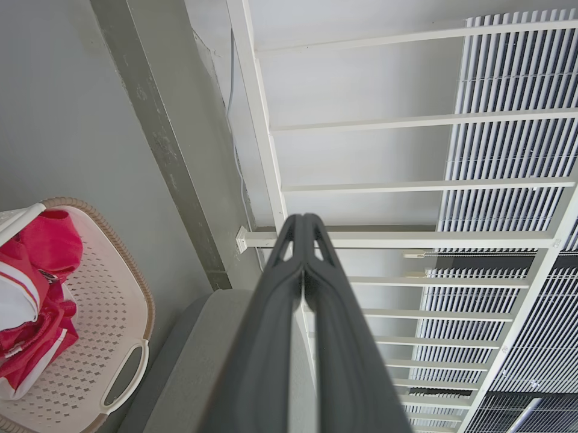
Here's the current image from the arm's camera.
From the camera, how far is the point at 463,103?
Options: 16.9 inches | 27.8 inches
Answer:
27.8 inches
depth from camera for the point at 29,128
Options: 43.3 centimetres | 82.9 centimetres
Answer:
43.3 centimetres
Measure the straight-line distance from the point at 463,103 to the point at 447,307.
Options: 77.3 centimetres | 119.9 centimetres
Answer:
77.3 centimetres
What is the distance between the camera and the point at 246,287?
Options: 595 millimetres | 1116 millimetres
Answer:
1116 millimetres
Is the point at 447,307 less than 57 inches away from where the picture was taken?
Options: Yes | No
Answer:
Yes
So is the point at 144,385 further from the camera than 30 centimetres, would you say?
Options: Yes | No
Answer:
Yes
